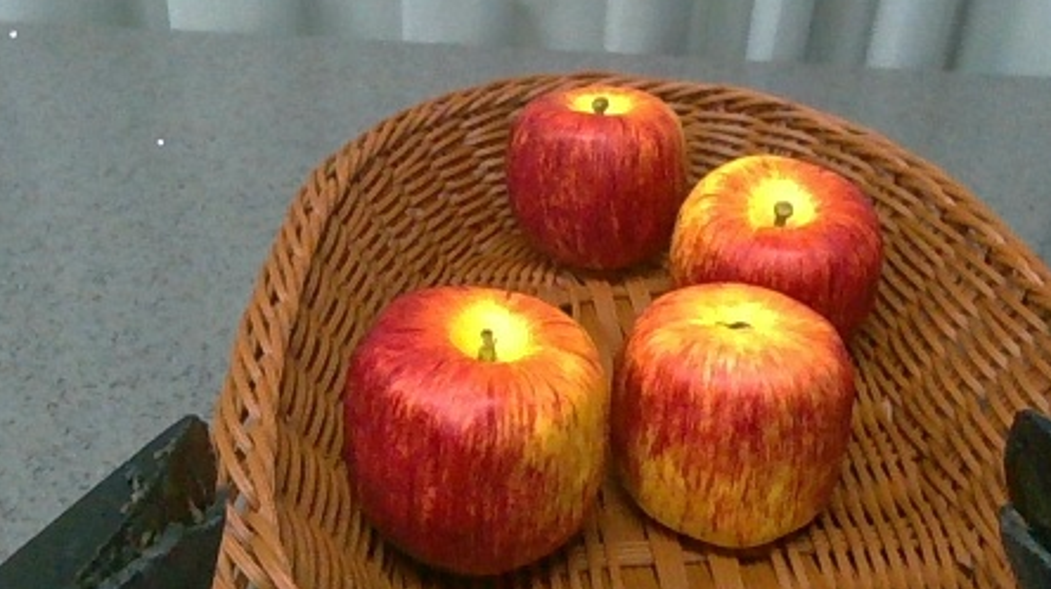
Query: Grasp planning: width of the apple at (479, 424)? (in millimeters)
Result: Close to 65 millimeters.
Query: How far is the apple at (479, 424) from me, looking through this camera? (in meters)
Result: Maybe 0.216 meters.
